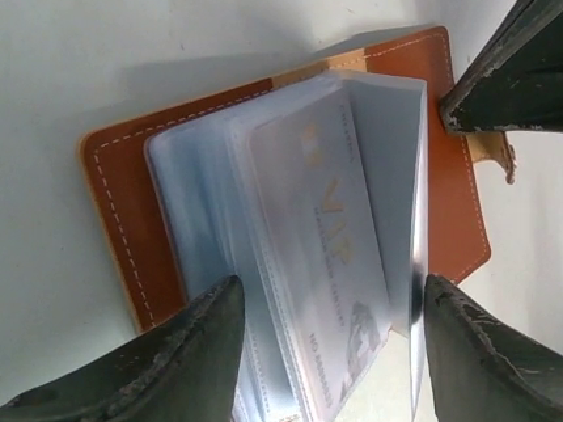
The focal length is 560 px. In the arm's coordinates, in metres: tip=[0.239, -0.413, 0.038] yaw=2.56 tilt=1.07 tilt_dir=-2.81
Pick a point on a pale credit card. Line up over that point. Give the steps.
Pale credit card: pixel (325, 232)
Where the gripper would land: (319, 285)
Offset right in the image: about 0.003 m
Offset up in the image: about 0.014 m
Image right, in the arm's axes = (cos(yaw), sin(yaw)) = (cos(2.56), sin(2.56)) = (-0.836, 0.549)
Image up, in the arm's axes = (-sin(yaw), cos(yaw)) = (-0.549, -0.836)
Move = offset right * image right + offset up * image up = 0.003 * (-0.836, 0.549) + 0.014 * (-0.549, -0.836) = (-0.010, -0.010) m
New position = tip + move = (0.239, -0.413) + (-0.010, -0.010) = (0.229, -0.423) m
Length of the move = sqrt((-0.010)^2 + (-0.010)^2) = 0.014 m
Already lined up (within 0.02 m)? 0.014 < 0.02, so yes
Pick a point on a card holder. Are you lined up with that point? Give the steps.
Card holder: pixel (122, 193)
Where the gripper would land: (319, 285)
Offset right in the image: about -0.043 m
Offset up in the image: about 0.026 m
Image right, in the arm's axes = (cos(yaw), sin(yaw)) = (cos(2.56), sin(2.56)) = (-0.836, 0.549)
Image up, in the arm's axes = (-sin(yaw), cos(yaw)) = (-0.549, -0.836)
Move = offset right * image right + offset up * image up = -0.043 * (-0.836, 0.549) + 0.026 * (-0.549, -0.836) = (0.022, -0.045) m
New position = tip + move = (0.239, -0.413) + (0.022, -0.045) = (0.261, -0.458) m
Length of the move = sqrt(0.022^2 + (-0.045)^2) = 0.050 m
Lined up (within 0.02 m)? 0.050 >= 0.02, so no
